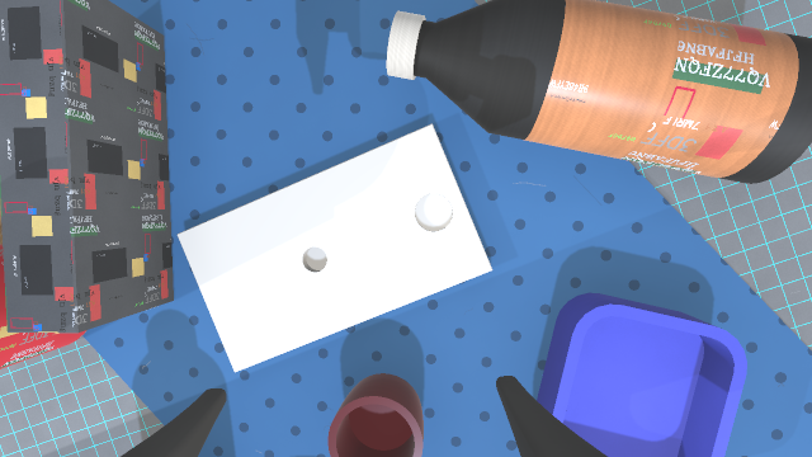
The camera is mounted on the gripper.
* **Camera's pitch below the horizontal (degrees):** 85
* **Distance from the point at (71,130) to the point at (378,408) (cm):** 20.6
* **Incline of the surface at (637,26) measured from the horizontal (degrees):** 27
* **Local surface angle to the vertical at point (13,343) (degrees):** 0
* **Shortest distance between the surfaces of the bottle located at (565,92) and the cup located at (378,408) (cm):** 14.3
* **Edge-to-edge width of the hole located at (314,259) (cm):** 1.4
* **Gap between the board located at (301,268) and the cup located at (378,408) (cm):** 3.2
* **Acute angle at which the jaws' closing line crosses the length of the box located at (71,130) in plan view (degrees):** 89
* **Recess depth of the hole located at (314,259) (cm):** 0.7
